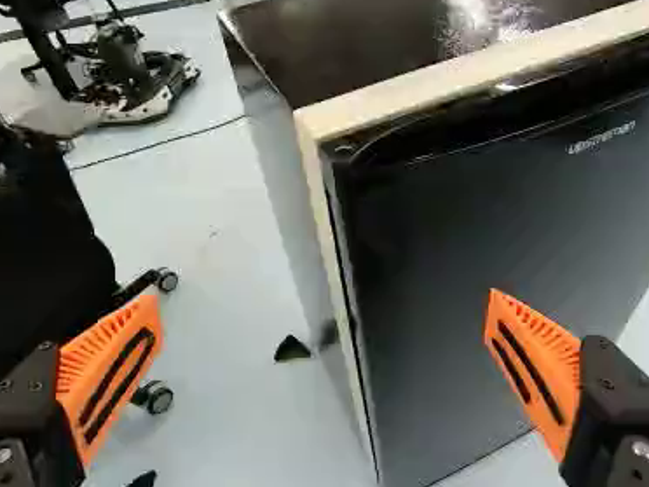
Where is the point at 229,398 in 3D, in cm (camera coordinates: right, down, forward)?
(-22.8, 36.9, 102.3)

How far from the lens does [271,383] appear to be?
1.03m

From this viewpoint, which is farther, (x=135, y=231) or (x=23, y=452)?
(x=135, y=231)

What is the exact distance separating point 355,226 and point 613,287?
0.45 meters

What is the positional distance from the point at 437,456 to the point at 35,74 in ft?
11.86

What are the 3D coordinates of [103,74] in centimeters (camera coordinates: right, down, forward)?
(-120.4, -92.4, 219.8)

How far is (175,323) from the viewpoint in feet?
3.96

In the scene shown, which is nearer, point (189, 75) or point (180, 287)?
point (180, 287)

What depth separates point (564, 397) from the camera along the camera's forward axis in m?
0.13

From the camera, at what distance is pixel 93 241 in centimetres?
75.0

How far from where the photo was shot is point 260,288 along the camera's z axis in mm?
1243

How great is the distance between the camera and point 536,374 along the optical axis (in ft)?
0.47

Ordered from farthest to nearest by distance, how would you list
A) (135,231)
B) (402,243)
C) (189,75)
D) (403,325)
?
(189,75)
(135,231)
(403,325)
(402,243)

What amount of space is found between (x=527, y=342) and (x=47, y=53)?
2.58 metres

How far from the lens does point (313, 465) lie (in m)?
0.89

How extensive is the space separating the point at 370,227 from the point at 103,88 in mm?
2363

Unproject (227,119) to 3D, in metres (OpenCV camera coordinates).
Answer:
(-0.487, -0.624, 2.047)

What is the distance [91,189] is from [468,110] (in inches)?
73.48

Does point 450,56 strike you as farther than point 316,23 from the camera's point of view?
No

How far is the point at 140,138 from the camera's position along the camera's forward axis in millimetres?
2040

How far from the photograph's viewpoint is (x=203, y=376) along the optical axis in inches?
42.34

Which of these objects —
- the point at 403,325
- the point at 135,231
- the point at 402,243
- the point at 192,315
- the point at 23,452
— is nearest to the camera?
the point at 23,452

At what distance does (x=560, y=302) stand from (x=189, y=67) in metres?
2.49
